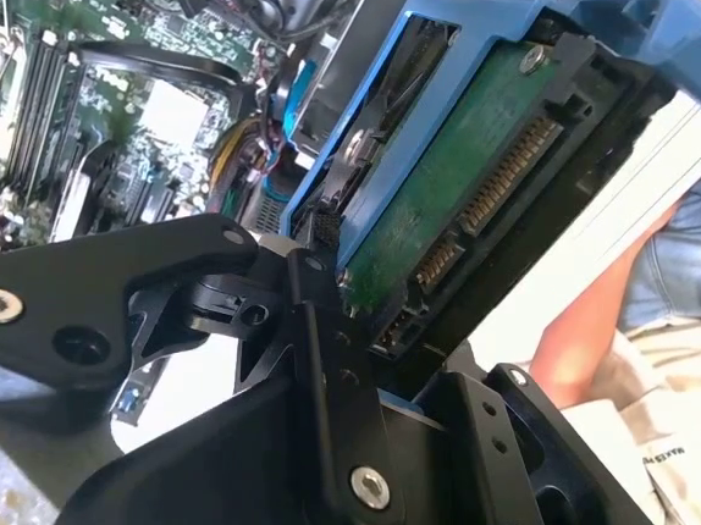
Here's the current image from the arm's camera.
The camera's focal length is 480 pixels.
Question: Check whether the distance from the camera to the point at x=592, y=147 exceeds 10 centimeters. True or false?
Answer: false

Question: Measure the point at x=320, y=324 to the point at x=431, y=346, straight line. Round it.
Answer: 3 centimeters

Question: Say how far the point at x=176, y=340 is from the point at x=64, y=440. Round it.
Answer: 4 centimeters

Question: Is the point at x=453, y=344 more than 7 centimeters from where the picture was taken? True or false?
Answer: true

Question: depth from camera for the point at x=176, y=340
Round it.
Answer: 10 centimeters

